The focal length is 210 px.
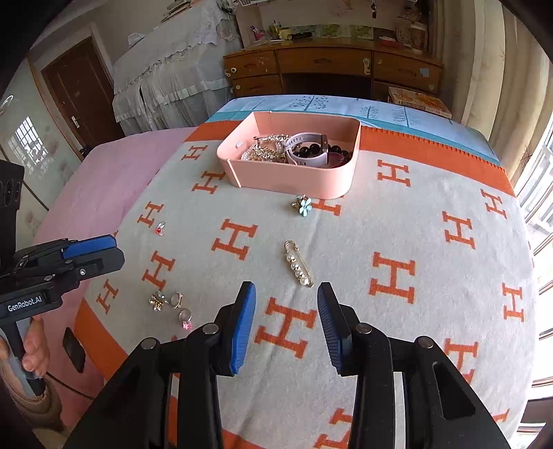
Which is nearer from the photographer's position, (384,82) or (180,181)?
(180,181)

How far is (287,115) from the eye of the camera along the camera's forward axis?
0.293 meters

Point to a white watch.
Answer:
(308,152)

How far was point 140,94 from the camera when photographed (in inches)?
45.73

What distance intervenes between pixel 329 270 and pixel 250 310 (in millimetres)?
113

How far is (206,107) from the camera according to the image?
1.150m

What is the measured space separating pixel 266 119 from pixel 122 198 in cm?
60.5

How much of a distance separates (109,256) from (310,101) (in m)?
0.478

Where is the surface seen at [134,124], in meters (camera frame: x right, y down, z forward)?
(-1.533, -1.144, 1.498)

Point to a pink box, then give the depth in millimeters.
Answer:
(294,176), 229 millimeters

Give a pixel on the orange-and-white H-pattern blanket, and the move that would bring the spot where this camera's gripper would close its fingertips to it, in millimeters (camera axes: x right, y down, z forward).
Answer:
(415, 242), offset (137, -32, 68)

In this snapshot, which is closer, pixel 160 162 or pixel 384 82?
pixel 160 162

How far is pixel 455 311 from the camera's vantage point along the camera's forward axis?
149 millimetres

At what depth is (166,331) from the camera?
0.623 feet

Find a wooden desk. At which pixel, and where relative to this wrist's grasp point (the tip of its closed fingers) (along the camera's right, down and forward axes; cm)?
(332, 69), offset (23.1, -88.4, 67.1)

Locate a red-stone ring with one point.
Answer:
(160, 228)

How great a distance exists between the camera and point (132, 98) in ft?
3.961

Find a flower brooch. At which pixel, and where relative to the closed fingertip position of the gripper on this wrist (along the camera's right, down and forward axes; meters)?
[302, 206], offset (0.017, -0.071, 0.099)

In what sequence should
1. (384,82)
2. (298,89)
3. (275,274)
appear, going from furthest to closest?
(298,89), (384,82), (275,274)

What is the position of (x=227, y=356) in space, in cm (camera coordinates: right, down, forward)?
(-2.1, 4.3, 6.5)

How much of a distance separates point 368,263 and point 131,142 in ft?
4.235

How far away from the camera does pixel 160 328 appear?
7.55 inches

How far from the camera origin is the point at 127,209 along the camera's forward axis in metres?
0.534
